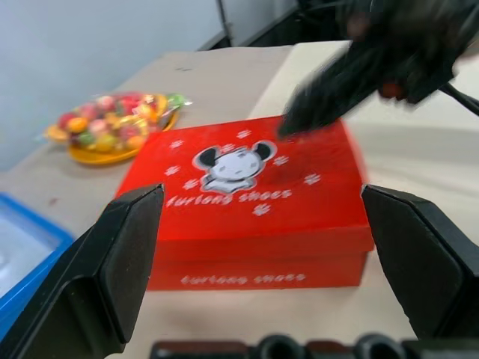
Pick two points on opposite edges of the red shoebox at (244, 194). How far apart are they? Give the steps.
Real size: about 15.9 cm
Edges: (242, 121), (247, 288)
Size in the image = sqrt((247 - 242)^2 + (288 - 121)^2) = 167 px
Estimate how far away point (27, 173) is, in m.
0.481
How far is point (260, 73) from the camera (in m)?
0.588
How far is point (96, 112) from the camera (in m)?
0.477
